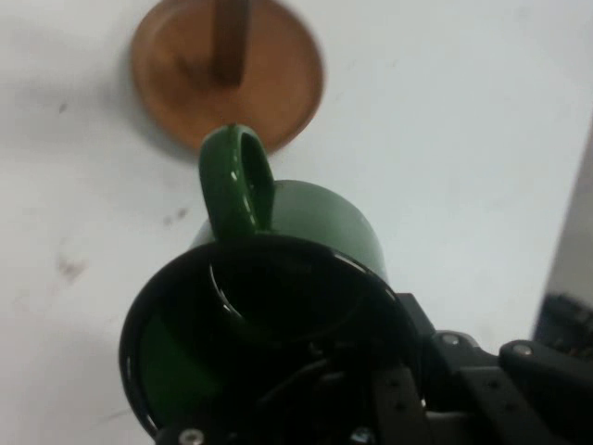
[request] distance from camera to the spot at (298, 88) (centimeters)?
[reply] 44.8 centimeters
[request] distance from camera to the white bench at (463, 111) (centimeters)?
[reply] 48.4 centimeters
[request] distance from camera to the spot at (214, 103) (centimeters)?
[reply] 43.2 centimeters
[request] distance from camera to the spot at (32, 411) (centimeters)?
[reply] 36.6 centimeters
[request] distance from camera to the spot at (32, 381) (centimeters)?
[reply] 37.0 centimeters
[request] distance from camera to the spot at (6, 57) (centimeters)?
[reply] 42.7 centimeters
